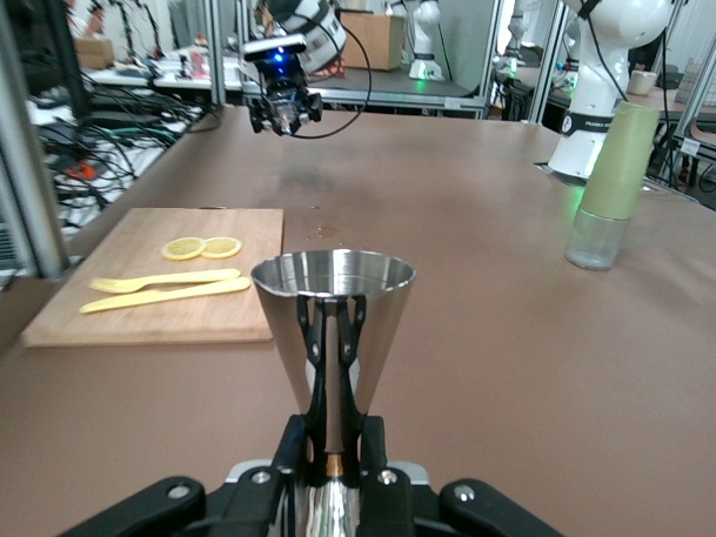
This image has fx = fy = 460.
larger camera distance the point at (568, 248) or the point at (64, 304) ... the point at (568, 248)
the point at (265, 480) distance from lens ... 11.6 centimeters
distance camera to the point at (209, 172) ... 96.9 centimeters
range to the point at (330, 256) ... 15.9 centimeters
